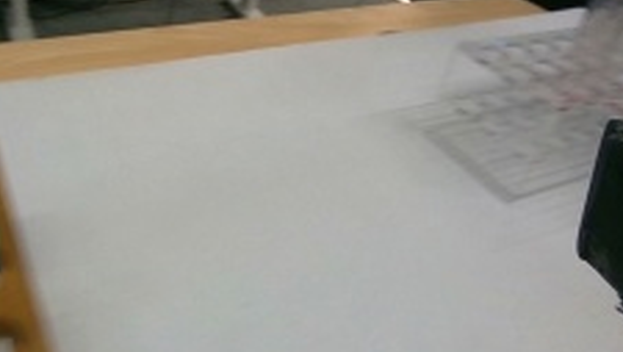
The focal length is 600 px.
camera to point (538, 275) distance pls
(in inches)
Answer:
13.6 inches
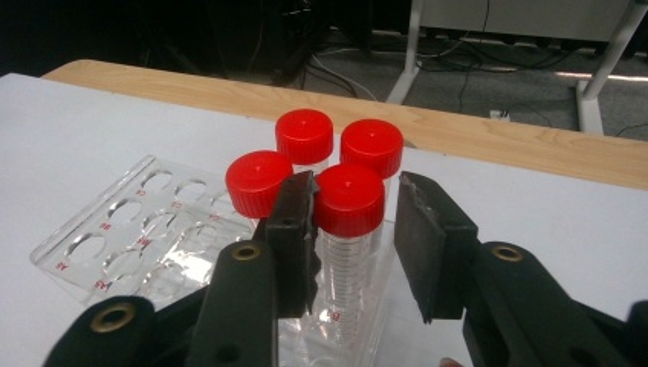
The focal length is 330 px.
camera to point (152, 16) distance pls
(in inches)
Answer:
52.1 inches
